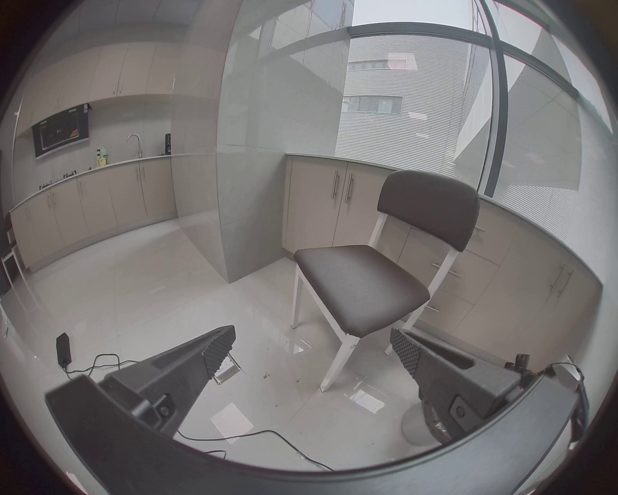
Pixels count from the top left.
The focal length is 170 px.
The distance between the lens and the spot at <441, 335> is 74.9 centimeters.
The estimated distance from the spot at <212, 337> to the spot at <341, 255> is 55.0 centimeters.
From where the picture was taken, the spot at <212, 337> is about 7.3 centimeters away.
The distance from the spot at <411, 322> to the spot at <239, 271> is 99.6 centimeters.
Going straight from the spot at <441, 335> to the spot at <277, 167> covers 142.0 centimeters.
Between the spot at <341, 255> and the spot at <239, 271>, the object deeper in the scene is the spot at <239, 271>.
Relative to the camera, the spot at <277, 167> sits at a depth of 95.1 centimeters.
